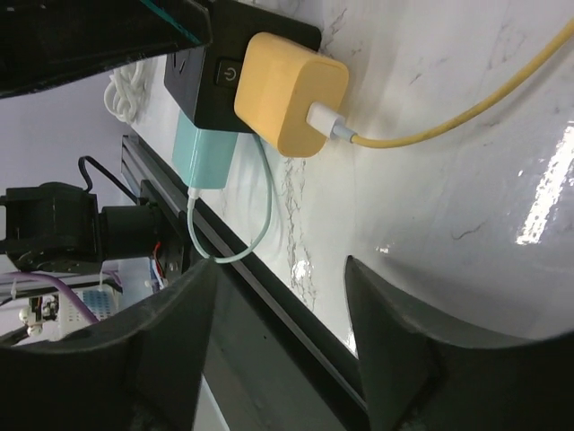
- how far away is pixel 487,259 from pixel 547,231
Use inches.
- Around 0.8 inches.
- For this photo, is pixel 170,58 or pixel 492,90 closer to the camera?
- Pixel 492,90.
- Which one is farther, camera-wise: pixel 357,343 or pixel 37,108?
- Pixel 37,108.
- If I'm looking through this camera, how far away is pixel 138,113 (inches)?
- Around 20.9 inches.
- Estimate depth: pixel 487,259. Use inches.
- Around 4.5 inches.
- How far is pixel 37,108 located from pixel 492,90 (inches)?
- Around 26.5 inches.
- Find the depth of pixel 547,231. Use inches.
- Around 3.9 inches.
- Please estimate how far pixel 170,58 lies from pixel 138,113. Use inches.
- Around 15.1 inches.
